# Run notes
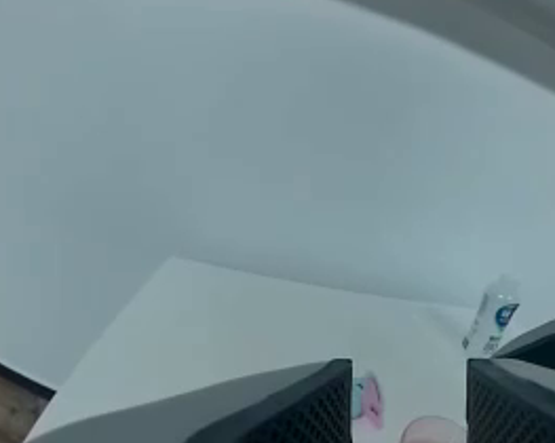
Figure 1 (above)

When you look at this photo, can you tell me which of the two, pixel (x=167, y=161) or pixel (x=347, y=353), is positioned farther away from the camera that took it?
Pixel (x=167, y=161).

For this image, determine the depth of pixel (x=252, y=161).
26.2 inches.

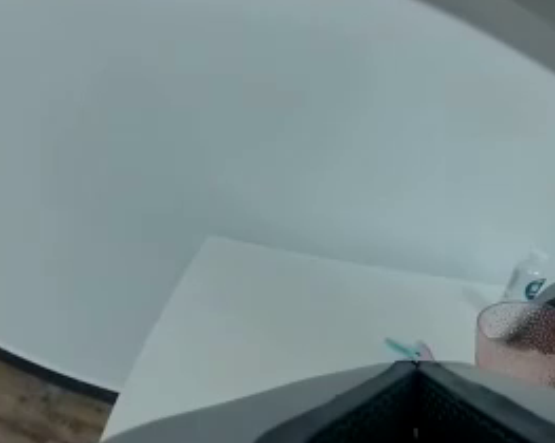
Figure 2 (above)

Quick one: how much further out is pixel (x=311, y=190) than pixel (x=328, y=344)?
8.8 inches.

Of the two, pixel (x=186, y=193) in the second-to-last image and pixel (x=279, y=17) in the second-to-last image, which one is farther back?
Pixel (x=186, y=193) in the second-to-last image.

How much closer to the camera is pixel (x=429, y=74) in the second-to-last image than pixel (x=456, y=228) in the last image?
4.9 inches.

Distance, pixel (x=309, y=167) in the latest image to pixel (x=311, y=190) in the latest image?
2.0 inches.

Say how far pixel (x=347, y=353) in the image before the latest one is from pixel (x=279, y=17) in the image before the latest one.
24.4 inches.

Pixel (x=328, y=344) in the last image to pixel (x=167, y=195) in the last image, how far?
18.7 inches.

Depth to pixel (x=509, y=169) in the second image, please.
23.4 inches.

